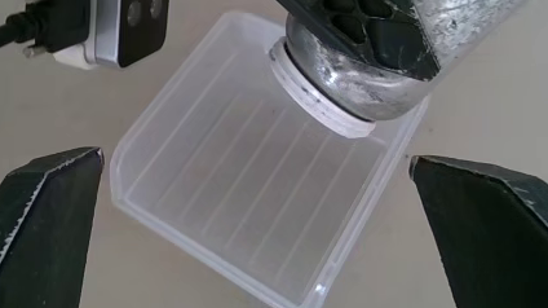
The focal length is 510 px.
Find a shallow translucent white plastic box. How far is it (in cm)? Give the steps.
Location: (225, 167)
Edges: (154, 101), (368, 215)
Apparent span = √((368 - 154)² + (215 - 101)²) = 242 px
Actual span ≈ 11.1 cm
Depth = focal length · actual span / apparent span = 510 · 11.1 / 242 = 23.4 cm
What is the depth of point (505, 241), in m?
0.074
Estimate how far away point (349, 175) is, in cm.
24.1
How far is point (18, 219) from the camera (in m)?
0.067
